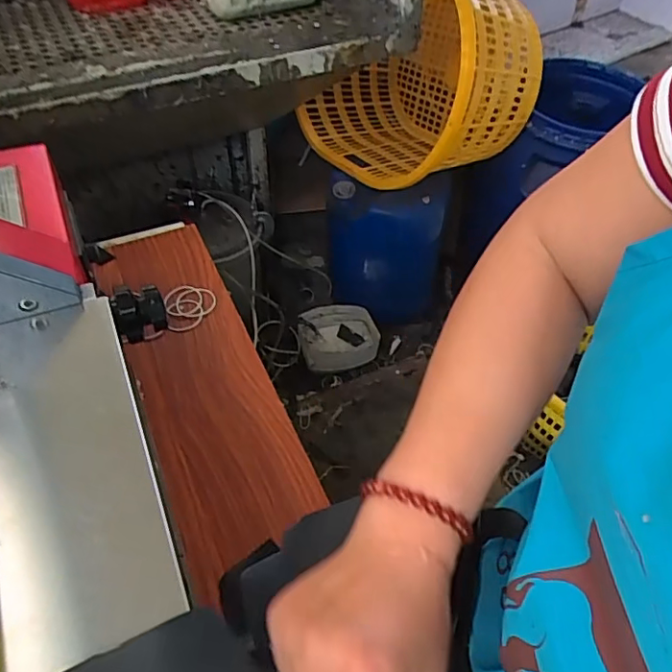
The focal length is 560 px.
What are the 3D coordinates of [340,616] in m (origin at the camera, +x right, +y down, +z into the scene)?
(0.002, 0.124, 0.248)

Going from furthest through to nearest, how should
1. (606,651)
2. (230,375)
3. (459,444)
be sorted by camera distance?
(230,375) → (459,444) → (606,651)

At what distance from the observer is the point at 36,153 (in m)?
0.535

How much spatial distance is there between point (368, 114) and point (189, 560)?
4.273 ft

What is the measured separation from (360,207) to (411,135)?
0.325m

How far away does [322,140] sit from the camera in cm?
143.4

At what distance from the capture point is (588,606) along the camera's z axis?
0.229 m

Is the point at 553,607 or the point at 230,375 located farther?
the point at 230,375

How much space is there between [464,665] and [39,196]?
50.3cm

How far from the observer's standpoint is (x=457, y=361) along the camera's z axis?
1.052 feet

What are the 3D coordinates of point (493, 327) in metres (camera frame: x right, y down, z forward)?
(0.091, -0.005, 0.323)

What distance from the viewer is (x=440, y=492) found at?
0.294 meters

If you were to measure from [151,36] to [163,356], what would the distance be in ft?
1.923

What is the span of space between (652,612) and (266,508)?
1.309 ft

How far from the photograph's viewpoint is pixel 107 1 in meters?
0.944

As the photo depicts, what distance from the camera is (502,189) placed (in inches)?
56.88

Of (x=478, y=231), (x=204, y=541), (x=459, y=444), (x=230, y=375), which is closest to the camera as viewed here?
(x=459, y=444)

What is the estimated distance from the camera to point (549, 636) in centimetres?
23.8

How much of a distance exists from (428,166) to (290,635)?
0.977 m

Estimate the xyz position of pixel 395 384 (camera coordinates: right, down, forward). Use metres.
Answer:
(0.147, 0.121, 1.399)

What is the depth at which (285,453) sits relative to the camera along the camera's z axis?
55.0cm

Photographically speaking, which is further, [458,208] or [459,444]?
[458,208]

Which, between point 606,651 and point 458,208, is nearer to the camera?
point 606,651
